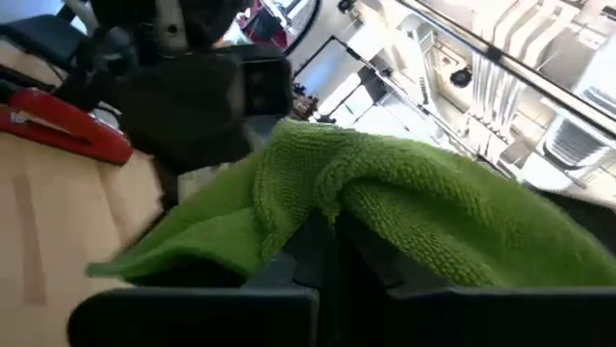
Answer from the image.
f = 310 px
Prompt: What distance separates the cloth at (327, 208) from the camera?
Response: The depth is 9.9 cm.

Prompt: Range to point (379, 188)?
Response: The camera is 9.5 cm from point (379, 188).

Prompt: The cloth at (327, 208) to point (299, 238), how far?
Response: About 2.1 cm apart.

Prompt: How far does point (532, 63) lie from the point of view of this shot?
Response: Estimated at 231.3 cm.

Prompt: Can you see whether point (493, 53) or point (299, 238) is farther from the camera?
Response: Farther: point (493, 53)

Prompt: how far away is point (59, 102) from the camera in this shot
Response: 43.9 cm from the camera.

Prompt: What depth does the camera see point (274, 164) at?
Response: Point (274, 164) sits about 10.4 cm away.

